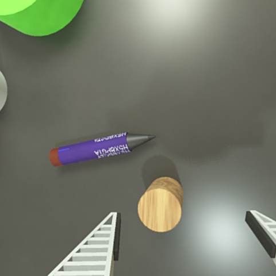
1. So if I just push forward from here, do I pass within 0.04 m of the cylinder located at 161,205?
yes
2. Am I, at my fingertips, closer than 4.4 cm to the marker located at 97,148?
no
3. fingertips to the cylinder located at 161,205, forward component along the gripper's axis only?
Around 0.042 m forward.
